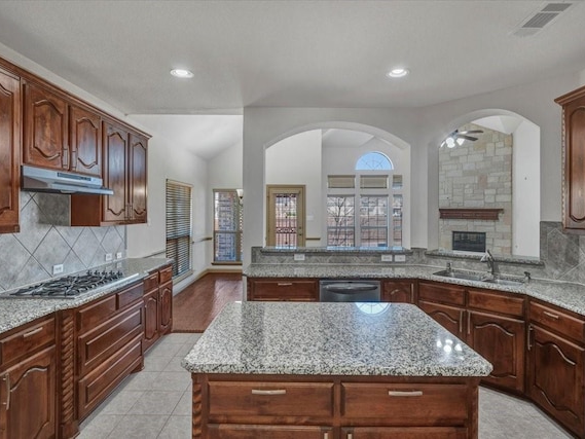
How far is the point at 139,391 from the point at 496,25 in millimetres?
3767

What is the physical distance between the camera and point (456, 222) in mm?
6779

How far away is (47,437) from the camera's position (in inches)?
80.8

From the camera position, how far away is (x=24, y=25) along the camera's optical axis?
2.16 meters

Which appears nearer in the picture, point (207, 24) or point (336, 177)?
point (207, 24)

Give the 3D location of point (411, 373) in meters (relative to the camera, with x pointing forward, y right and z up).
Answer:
(1.25, 0.44, -0.57)

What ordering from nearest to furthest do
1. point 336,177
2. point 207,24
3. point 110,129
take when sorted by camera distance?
point 207,24 < point 110,129 < point 336,177

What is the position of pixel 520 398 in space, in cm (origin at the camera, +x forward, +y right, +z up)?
(266, 180, -141)

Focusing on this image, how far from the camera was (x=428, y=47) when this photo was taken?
95.9 inches

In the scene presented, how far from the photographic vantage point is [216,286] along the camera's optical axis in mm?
6807

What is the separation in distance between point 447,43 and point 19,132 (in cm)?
287

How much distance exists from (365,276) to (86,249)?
2.71 meters

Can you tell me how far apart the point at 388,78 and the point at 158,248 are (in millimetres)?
4032

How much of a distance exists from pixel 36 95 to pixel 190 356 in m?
2.09

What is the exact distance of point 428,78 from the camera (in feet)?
9.87

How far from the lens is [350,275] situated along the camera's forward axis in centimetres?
324

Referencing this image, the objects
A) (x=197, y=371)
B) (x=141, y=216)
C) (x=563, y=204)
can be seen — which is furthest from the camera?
(x=141, y=216)

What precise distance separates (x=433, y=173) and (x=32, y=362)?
3.82m

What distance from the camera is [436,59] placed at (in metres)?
2.62

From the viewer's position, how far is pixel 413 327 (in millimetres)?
1685

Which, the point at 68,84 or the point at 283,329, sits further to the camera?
the point at 68,84

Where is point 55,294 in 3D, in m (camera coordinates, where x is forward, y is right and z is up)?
(2.26, -1.58, -0.50)

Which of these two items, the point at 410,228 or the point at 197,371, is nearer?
the point at 197,371
